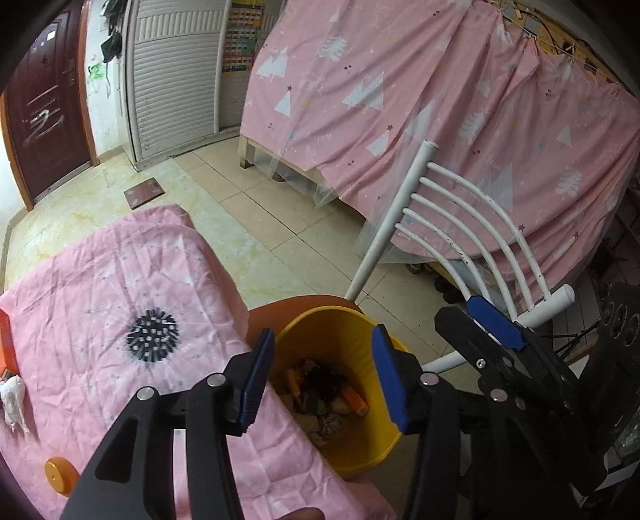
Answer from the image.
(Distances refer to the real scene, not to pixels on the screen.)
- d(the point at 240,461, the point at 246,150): 175cm
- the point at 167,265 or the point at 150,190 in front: The point at 167,265
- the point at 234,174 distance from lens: 155cm
